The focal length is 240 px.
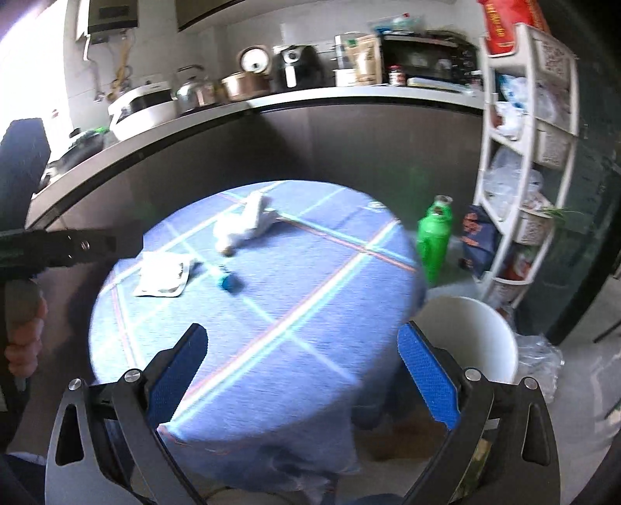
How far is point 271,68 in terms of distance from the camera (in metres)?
1.129

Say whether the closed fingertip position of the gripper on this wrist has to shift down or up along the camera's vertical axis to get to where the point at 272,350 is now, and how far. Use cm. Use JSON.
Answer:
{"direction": "down", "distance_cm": 5.2}

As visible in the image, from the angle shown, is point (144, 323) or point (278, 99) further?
point (278, 99)

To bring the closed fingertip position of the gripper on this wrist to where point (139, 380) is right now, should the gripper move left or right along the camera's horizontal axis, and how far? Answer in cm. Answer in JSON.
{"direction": "left", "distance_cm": 5.7}

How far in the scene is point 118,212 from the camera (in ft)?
1.764

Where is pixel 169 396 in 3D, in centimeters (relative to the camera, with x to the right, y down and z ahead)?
(-4.8, 4.8, 6.5)

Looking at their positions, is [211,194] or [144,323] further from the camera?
[211,194]

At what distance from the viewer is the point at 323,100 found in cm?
93.7

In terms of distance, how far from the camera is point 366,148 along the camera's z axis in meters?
1.018

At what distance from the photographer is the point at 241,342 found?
0.234m

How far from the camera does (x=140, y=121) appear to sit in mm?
663

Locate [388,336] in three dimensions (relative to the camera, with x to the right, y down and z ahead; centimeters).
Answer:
(8.2, 7.3, 21.4)

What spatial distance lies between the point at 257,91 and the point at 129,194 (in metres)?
0.953

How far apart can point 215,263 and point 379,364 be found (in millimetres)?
270

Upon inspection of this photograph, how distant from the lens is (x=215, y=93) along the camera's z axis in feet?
3.353

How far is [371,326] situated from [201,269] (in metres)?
0.259

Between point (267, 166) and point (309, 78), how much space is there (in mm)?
571

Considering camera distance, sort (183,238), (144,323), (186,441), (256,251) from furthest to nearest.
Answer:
(183,238) > (256,251) > (144,323) > (186,441)

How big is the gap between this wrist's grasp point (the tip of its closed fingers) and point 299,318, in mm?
124

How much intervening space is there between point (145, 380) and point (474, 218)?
1016 mm

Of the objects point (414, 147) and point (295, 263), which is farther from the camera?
point (414, 147)

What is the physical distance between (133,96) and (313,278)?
99.9 centimetres

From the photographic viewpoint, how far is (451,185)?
97.1cm

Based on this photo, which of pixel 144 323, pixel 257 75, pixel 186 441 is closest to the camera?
pixel 186 441

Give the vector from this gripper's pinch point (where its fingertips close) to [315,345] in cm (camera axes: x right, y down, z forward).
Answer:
(1.0, 4.4, 9.2)

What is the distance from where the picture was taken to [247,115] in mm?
1060

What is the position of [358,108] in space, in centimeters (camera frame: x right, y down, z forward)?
(24.7, -69.7, 91.0)
